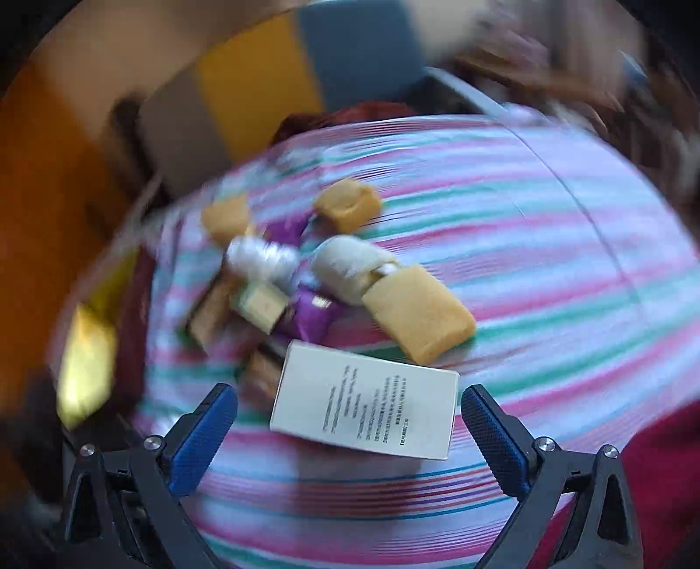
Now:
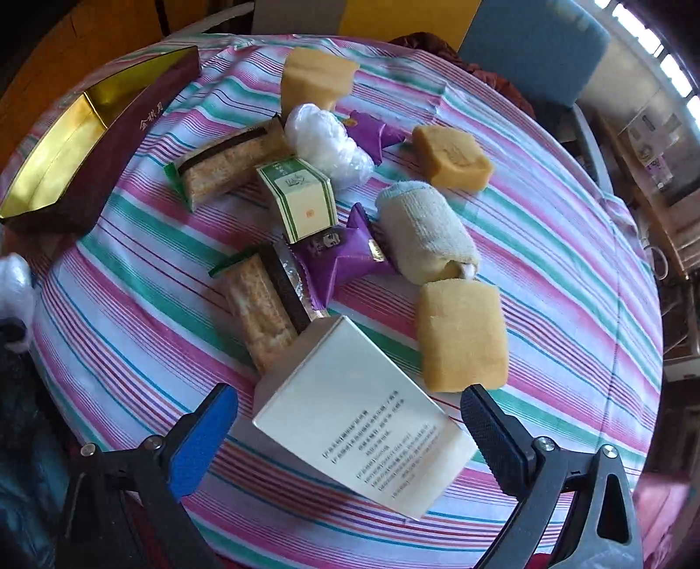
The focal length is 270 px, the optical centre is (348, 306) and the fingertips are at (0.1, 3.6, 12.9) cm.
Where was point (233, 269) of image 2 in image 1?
[248, 368]
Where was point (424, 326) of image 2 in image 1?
[382, 326]
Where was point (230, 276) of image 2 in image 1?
[249, 374]
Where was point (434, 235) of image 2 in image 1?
[347, 266]
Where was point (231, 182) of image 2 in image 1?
[221, 319]
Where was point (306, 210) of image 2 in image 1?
[264, 306]
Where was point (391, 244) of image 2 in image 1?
[330, 290]
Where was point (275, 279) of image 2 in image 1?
[275, 358]
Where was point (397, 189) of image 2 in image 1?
[315, 255]
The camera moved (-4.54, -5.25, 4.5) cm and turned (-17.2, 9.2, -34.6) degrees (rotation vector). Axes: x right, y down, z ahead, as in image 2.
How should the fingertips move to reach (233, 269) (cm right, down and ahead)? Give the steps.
In image 1: (248, 368)
Lens distortion: small
Corrected for the turn = (248, 368) rotated by (17.2, -9.2, 34.6) degrees = (201, 205)
Shift in y = 205 − 269 = -64 px
Pixels from centre = 205 − 306 = -101 px
Depth = (focal length × move down − pixels from centre × move ahead) ÷ shift = (270 × (-5.25) − (-101) × 4.5) ÷ (-64) = (-1417.5 − (-454.5)) ÷ (-64) = -963 ÷ (-64) = 15.0 cm
Right of the camera ≈ -6.9 cm
Down from the camera ≈ -2.2 cm
From the fingertips = (right, down, depth) − fingertips = (-6.9, -2.2, 15.0) − (0.1, 3.6, 12.9) = (-7.0, -5.8, 2.1) cm
Between the fingers? no
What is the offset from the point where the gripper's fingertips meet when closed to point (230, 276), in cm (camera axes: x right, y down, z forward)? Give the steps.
In image 1: (249, 374)
Lens distortion: small
Corrected for the turn = (249, 374) rotated by (17.2, -9.2, 34.6) degrees = (199, 211)
Shift in y = 211 − 276 = -65 px
Pixels from centre = 211 − 306 = -95 px
Depth = (focal length × move down − pixels from centre × move ahead) ÷ shift = (270 × (-5.25) − (-95) × 4.5) ÷ (-65) = (-1417.5 − (-427.5)) ÷ (-65) = -990 ÷ (-65) = 15.2 cm
Right of the camera ≈ -7.2 cm
Down from the camera ≈ -1.8 cm
From the fingertips = (right, down, depth) − fingertips = (-7.2, -1.8, 15.2) − (0.1, 3.6, 12.9) = (-7.3, -5.4, 2.3) cm
Between the fingers? no
